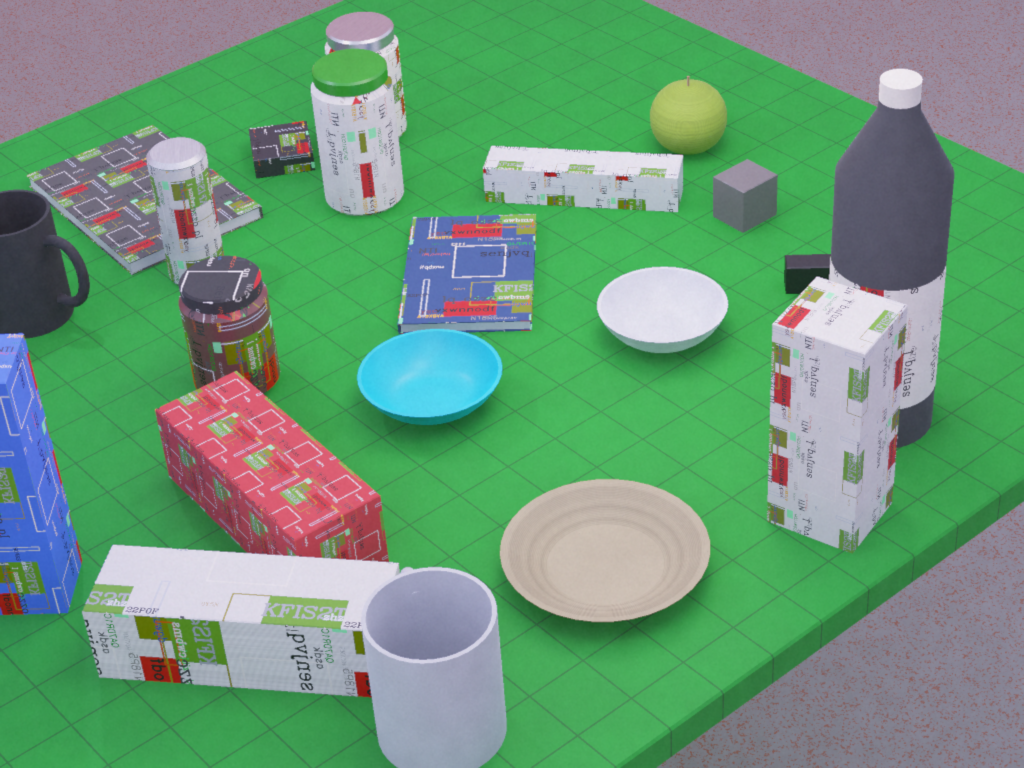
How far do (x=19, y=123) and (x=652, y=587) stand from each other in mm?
2263

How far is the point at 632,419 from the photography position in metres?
1.626

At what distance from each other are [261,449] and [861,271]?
0.476 m

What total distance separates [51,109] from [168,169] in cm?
181.5

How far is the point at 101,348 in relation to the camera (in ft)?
5.738

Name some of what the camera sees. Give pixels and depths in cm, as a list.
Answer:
- plate [605,550]: 149.5 cm
- jar [228,322]: 161.7 cm

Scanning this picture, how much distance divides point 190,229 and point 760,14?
2.026 metres

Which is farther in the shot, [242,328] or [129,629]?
[242,328]

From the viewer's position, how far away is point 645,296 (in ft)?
5.715

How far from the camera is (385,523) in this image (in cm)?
154.1

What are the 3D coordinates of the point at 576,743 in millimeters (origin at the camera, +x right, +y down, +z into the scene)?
(44, 246, 1349)

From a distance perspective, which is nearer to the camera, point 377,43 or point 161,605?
point 161,605

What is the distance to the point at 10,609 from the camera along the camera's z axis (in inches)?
58.21

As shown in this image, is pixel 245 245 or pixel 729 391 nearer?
pixel 729 391

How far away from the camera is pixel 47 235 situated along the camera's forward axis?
1.727 metres

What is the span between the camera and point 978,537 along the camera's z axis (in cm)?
244.6

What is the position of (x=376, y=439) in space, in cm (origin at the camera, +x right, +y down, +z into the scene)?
(-11.2, 4.6, 162.4)

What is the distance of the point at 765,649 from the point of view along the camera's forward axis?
1409 mm
